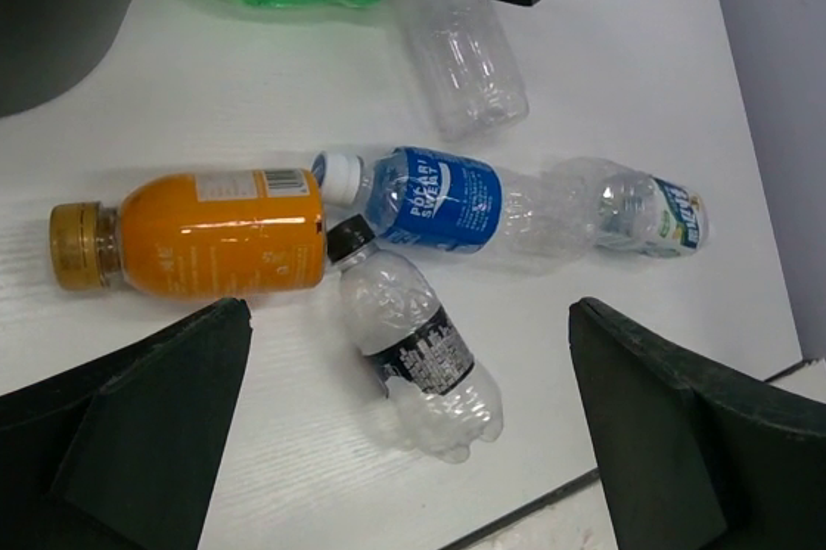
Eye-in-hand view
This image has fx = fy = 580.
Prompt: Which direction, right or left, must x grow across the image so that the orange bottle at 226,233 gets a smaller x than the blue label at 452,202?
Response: Right

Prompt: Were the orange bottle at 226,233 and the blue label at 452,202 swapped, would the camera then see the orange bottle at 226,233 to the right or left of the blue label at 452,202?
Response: Right

